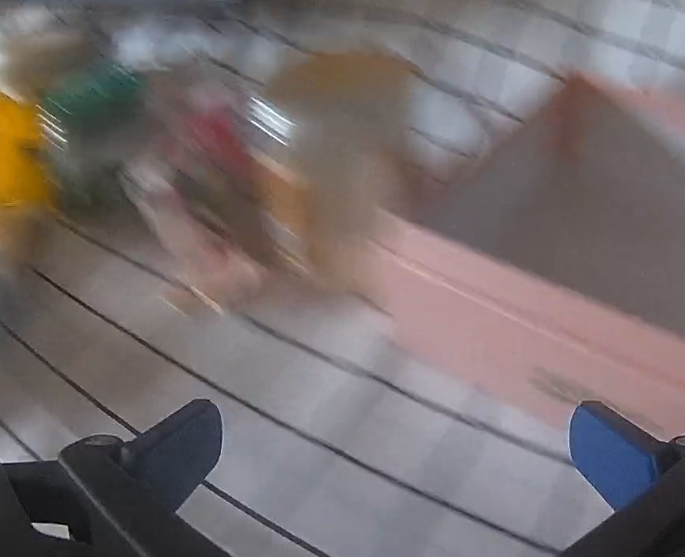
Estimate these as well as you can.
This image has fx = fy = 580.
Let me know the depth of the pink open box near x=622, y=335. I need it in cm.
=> about 18.1 centimeters
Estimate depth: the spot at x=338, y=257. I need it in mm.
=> about 271 millimeters
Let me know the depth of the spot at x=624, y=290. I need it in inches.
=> about 10.3 inches
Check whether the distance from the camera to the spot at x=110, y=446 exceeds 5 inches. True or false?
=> false
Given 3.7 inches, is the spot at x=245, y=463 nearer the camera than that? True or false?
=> false
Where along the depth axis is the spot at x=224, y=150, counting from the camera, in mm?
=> about 275 millimeters
